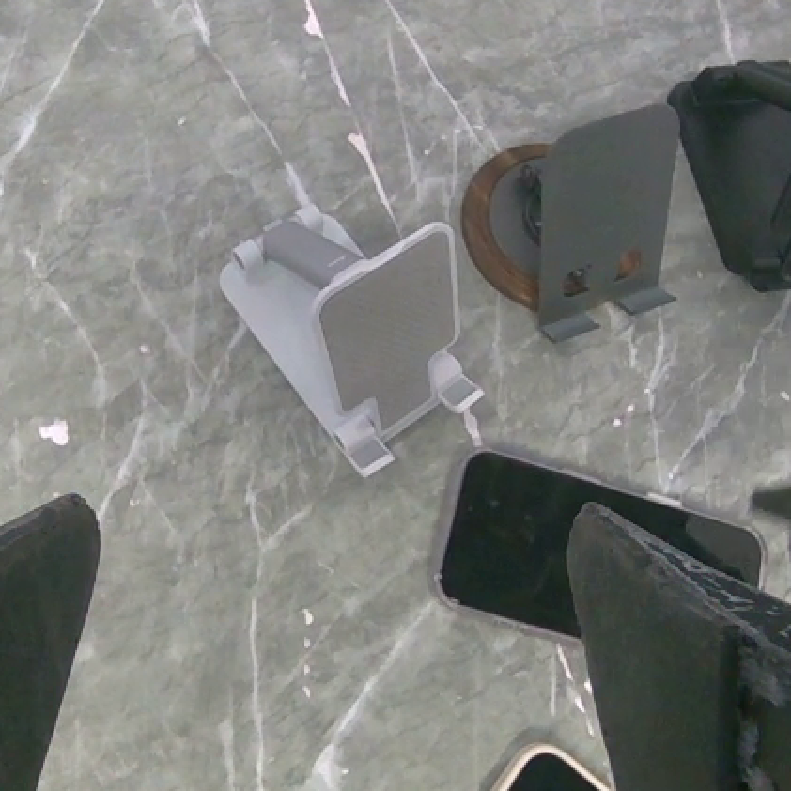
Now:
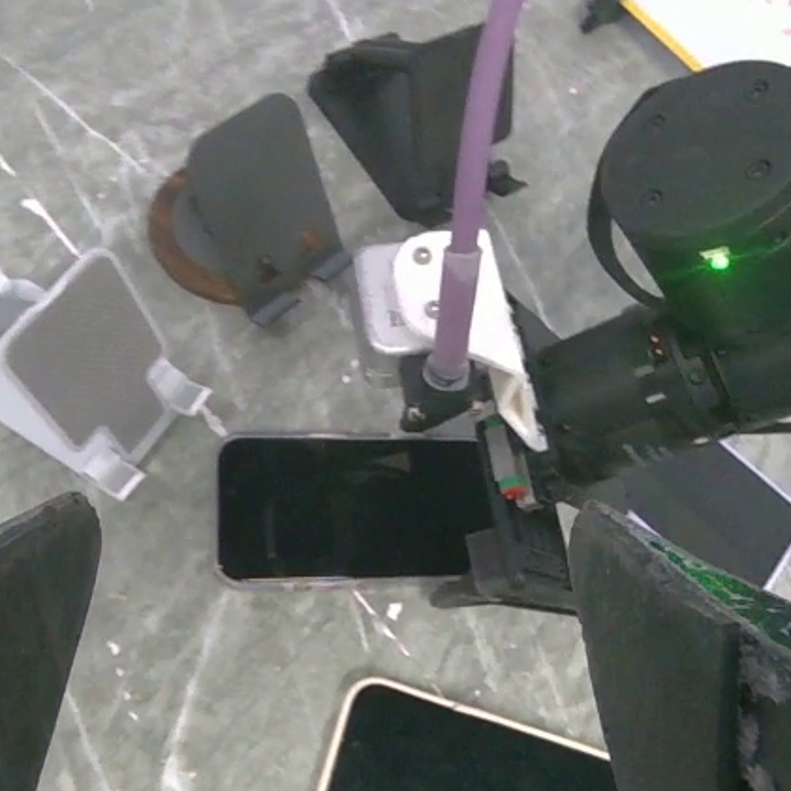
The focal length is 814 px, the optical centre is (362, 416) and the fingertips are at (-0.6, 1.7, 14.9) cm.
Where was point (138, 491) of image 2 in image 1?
[381, 471]
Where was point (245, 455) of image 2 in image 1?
[492, 470]
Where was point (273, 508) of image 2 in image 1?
[503, 534]
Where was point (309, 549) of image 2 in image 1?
[525, 589]
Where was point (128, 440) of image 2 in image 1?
[388, 417]
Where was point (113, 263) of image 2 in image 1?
[449, 242]
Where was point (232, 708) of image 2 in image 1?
[402, 720]
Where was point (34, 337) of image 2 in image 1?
[353, 295]
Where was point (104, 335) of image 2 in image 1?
[413, 311]
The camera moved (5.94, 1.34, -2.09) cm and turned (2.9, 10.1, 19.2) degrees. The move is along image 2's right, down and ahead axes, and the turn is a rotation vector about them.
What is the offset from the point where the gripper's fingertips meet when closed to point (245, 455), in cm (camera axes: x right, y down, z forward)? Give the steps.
Match in image 1: (492, 470)
Lens distortion: small
Corrected for the turn = (492, 470) rotated by (-2.9, -10.1, -19.2) degrees = (367, 488)
Disparity in x = 367 − 245 = 122 px
Pixels from centre = 367 − 362 = 5 px
Depth = (focal length × move right − pixels from centre × move ahead) / disparity = (814 × 5.94 − 5 × (-2.09)) / 122 = (4835.16 − (-10.45)) / 122 = 4845.61 / 122 = 39.7 cm
Right of the camera = (x − centre x) × depth / focal length = (245 − 362) × 39.7 / 814 = -5.7 cm
Down from the camera = (y − centre y) × depth / focal length = (455 − 416) × 39.7 / 814 = 1.9 cm
Offset = (right, down, depth) − fingertips = (-5.7, 1.9, 39.7) − (-0.6, 1.7, 14.9) = (-5.1, 0.2, 24.8) cm
Between the fingers? no
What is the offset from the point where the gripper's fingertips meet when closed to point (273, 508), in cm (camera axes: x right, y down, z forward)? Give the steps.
Match in image 1: (503, 534)
Lens distortion: small
Corrected for the turn = (503, 534) rotated by (-2.9, -10.1, -19.2) degrees = (398, 544)
Disparity in x = 398 − 273 = 125 px
Pixels from centre = 398 − 362 = 36 px
Depth = (focal length × move right − pixels from centre × move ahead) / disparity = (814 × 5.94 − 36 × (-2.09)) / 125 = (4835.16 − (-75.24)) / 125 = 4910.4 / 125 = 39.3 cm
Right of the camera = (x − centre x) × depth / focal length = (273 − 362) × 39.3 / 814 = -4.3 cm
Down from the camera = (y − centre y) × depth / focal length = (508 − 416) × 39.3 / 814 = 4.4 cm
Offset = (right, down, depth) − fingertips = (-4.3, 4.4, 39.3) − (-0.6, 1.7, 14.9) = (-3.7, 2.7, 24.4) cm
Between the fingers? no
